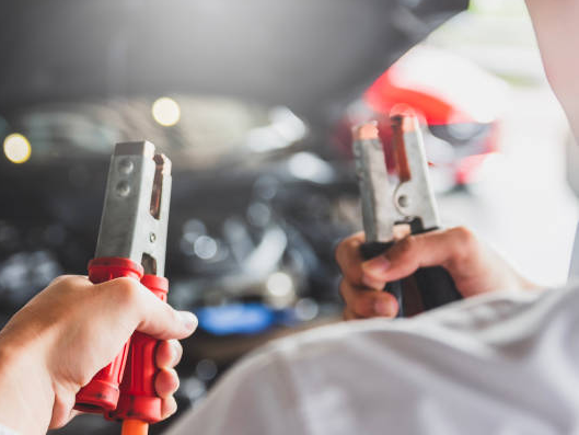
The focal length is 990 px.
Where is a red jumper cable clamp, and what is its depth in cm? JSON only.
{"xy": [138, 262], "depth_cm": 69.7}
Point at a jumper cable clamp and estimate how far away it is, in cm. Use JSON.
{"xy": [401, 207], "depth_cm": 79.2}
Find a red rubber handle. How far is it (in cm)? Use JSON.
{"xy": [113, 371], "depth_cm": 68.4}
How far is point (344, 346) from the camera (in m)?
0.559
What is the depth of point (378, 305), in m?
0.825
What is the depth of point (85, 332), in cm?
67.4
